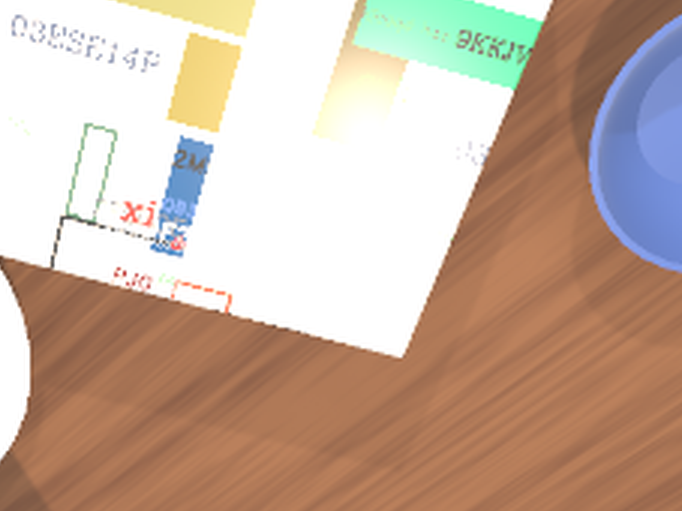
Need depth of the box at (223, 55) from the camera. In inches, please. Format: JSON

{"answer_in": 14.6}

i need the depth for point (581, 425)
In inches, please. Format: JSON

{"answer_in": 20.3}

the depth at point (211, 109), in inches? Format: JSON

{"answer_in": 14.9}

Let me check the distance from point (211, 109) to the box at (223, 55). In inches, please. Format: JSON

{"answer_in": 0.7}

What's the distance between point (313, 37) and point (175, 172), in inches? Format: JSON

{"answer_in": 2.6}

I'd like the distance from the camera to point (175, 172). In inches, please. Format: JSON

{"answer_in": 15.2}

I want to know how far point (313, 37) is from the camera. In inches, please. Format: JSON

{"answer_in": 14.6}

